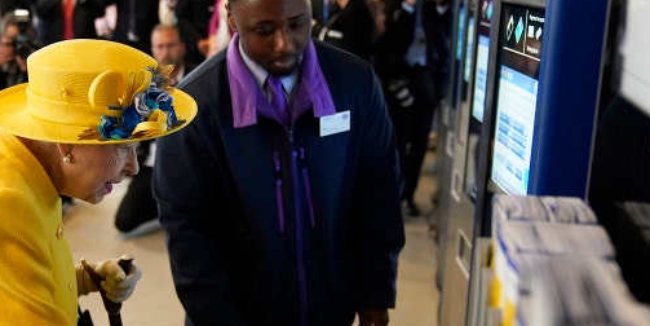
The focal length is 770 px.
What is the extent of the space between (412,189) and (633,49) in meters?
4.15

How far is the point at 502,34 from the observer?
168cm

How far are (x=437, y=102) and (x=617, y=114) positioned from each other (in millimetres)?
4265

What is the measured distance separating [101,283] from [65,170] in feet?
1.49

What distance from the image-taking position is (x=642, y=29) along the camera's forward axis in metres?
1.05

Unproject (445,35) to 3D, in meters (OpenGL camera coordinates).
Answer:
(0.77, 0.82, -5.03)

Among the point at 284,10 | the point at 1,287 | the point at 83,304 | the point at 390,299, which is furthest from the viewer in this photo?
the point at 83,304

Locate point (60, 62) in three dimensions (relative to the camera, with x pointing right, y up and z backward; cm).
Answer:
(-45, 17, -130)

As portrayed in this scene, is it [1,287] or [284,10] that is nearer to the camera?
[1,287]

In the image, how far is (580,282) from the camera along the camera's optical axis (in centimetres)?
69

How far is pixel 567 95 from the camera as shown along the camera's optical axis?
126 centimetres

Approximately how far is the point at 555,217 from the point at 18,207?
83 cm

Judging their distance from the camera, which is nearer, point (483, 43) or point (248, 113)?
point (248, 113)

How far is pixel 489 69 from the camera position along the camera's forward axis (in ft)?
5.82

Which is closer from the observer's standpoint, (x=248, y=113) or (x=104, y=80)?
(x=104, y=80)

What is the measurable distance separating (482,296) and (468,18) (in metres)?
2.66

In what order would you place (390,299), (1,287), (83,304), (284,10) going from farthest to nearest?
(83,304), (390,299), (284,10), (1,287)

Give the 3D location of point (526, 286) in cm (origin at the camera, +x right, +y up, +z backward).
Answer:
(18, -11, -69)

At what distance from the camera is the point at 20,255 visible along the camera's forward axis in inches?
47.3

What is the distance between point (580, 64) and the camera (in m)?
1.24

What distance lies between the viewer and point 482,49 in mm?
2119

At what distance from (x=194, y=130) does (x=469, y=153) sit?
0.86 meters

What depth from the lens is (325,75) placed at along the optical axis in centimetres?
186
